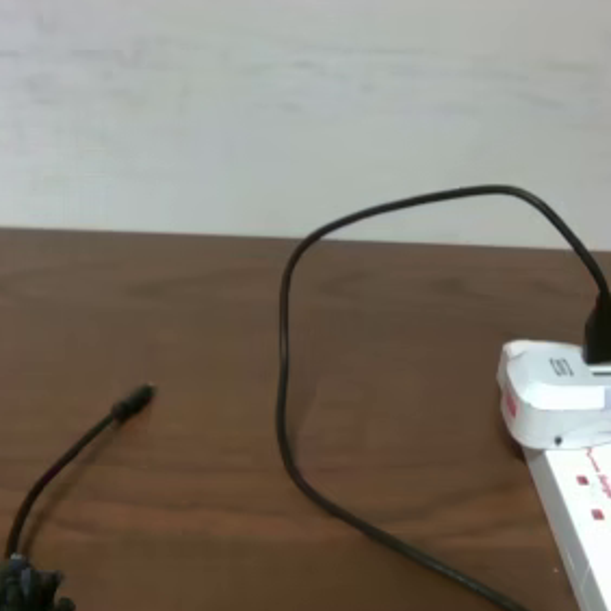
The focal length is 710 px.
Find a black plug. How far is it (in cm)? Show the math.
Position in the image: (603, 326)
Edge pixels: (599, 362), (607, 293)
Size in the image = √((607 - 599)² + (362 - 293)²) = 69 px
Actual size ≈ 3.5 cm
Depth = focal length · actual size / size in the image = 710 · 3.5 / 69 = 36.0 cm
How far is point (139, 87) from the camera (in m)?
0.535
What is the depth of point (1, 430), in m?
0.372
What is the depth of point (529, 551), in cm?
31.9
